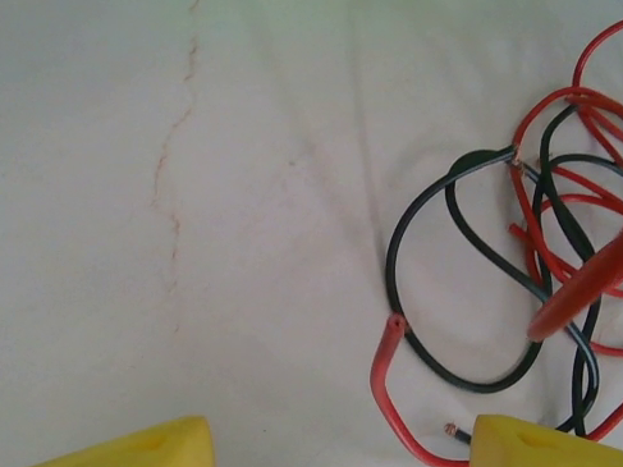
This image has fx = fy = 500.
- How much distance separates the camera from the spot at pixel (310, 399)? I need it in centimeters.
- 14.3 cm
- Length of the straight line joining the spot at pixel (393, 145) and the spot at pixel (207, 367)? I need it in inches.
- 4.0 in
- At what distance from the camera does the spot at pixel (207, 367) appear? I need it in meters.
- 0.138 m
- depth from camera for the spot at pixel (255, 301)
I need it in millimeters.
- 148 mm
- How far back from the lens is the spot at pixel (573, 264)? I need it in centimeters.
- 18.9 cm
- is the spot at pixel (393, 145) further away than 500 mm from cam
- No
